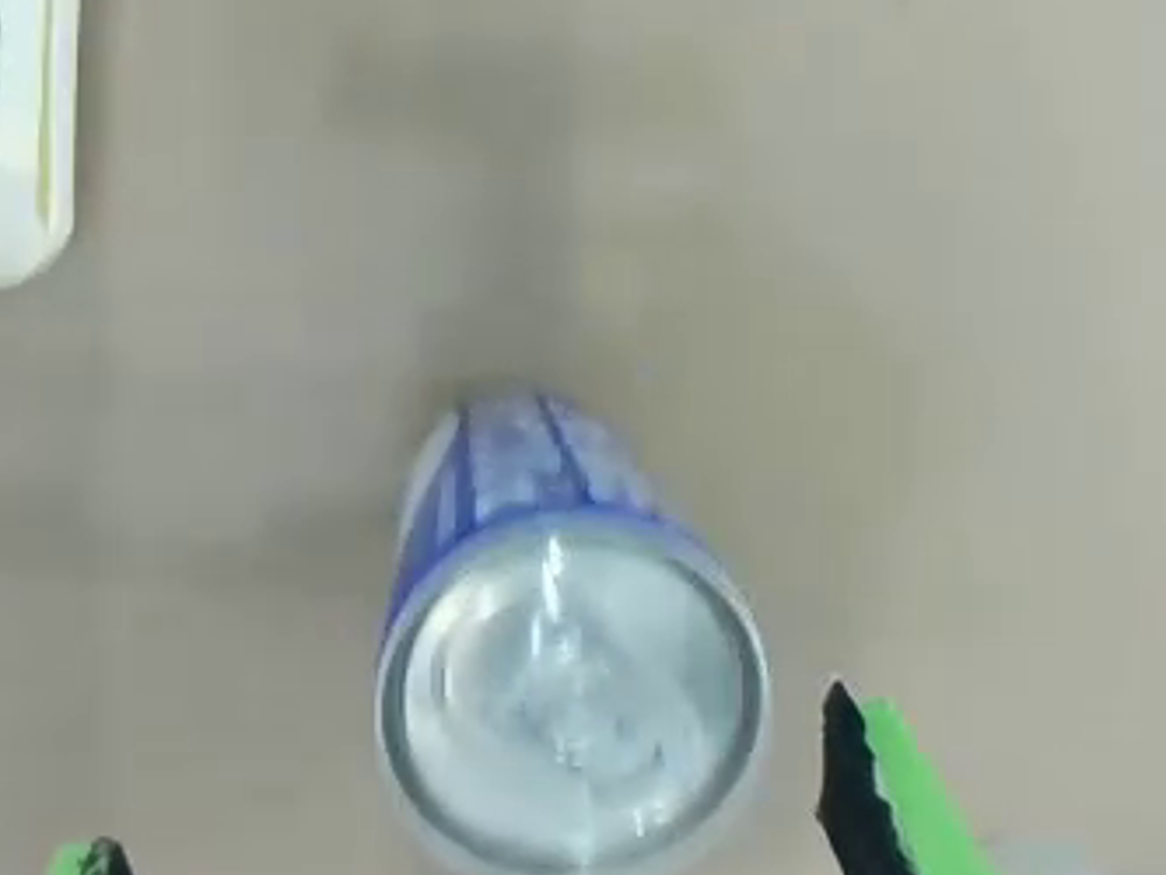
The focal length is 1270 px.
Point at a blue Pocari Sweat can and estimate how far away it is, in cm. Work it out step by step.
Pixel: (572, 694)
Edge pixels: (383, 645), (761, 645)
Size in the image = 761 - 383 = 378 px
Real size ≈ 4.8 cm
Depth = focal length × real size / size in the image = 1270 × 4.8 / 378 = 16.1 cm
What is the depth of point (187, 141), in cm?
27.6
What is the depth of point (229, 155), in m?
0.28
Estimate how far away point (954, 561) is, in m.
0.29
